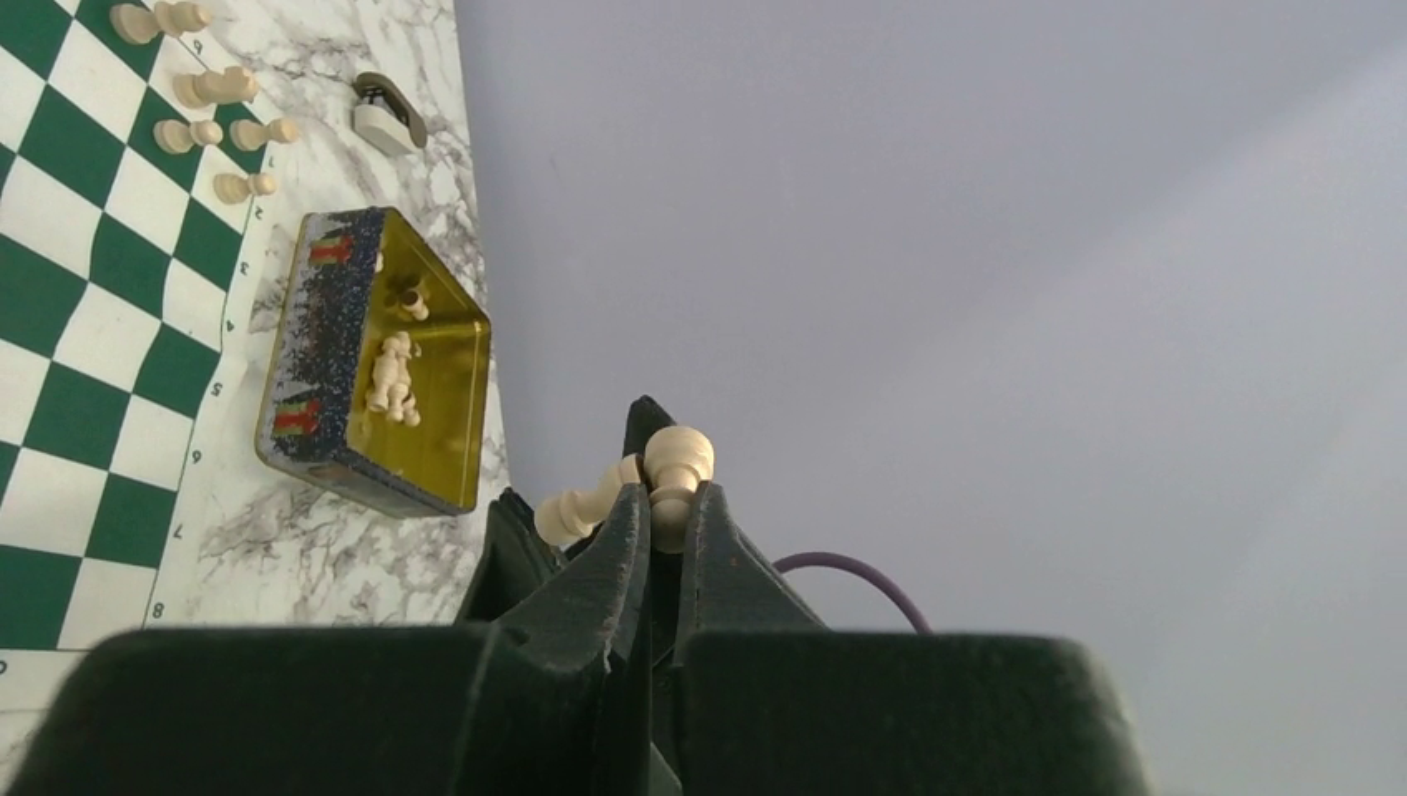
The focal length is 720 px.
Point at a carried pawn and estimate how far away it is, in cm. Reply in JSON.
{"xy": [178, 136], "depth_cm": 35.0}
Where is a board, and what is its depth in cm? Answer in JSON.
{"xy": [130, 252], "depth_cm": 32.8}
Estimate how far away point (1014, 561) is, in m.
0.753
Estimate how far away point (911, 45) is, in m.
0.692
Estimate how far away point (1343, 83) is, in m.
0.644
